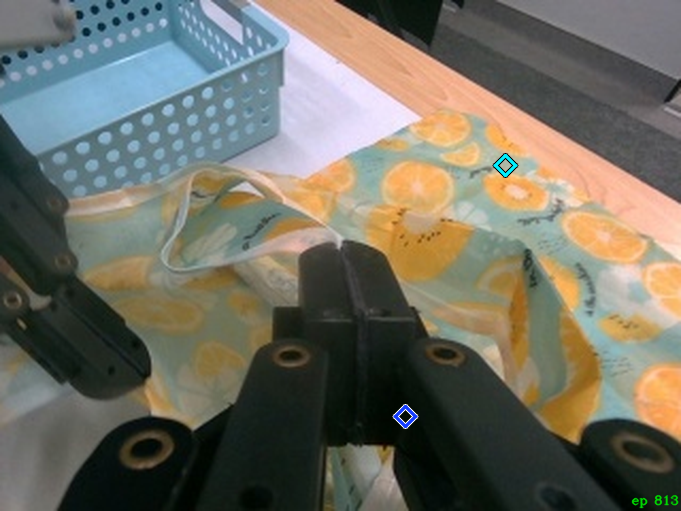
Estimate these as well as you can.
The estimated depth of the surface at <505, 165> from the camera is 37.3 cm.
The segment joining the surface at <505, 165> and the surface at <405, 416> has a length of 33.1 cm.
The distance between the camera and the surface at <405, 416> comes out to 7.8 cm.
